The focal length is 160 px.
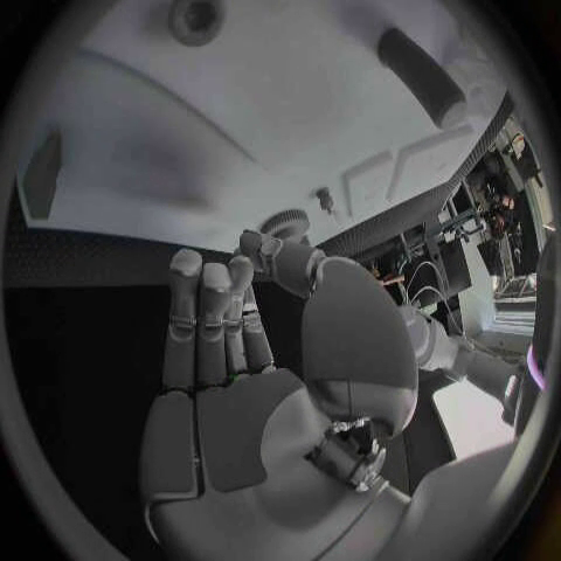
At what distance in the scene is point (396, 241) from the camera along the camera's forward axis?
45.04 inches

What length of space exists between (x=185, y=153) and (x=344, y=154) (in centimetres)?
11.3

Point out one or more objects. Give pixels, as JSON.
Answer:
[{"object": "dark peg", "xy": [421, 76]}]

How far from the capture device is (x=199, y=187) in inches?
3.69

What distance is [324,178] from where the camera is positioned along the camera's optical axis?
0.13 meters

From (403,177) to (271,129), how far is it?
0.18m

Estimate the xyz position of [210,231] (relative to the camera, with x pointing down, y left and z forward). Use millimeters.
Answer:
(-39, 65, 149)

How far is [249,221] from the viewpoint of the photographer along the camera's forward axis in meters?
0.16

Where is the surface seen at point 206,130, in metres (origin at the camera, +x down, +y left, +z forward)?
(-0.060, 0.035, 0.061)

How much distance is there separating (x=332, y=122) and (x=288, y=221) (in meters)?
0.10

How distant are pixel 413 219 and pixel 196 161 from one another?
1.859 ft

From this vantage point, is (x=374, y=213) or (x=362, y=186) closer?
(x=362, y=186)

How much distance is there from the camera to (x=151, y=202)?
8.4 cm

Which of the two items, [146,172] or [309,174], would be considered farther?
[309,174]

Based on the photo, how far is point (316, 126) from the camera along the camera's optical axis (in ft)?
0.23

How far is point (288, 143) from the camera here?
0.08 m

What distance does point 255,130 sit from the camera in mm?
61

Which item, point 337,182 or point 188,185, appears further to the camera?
point 337,182
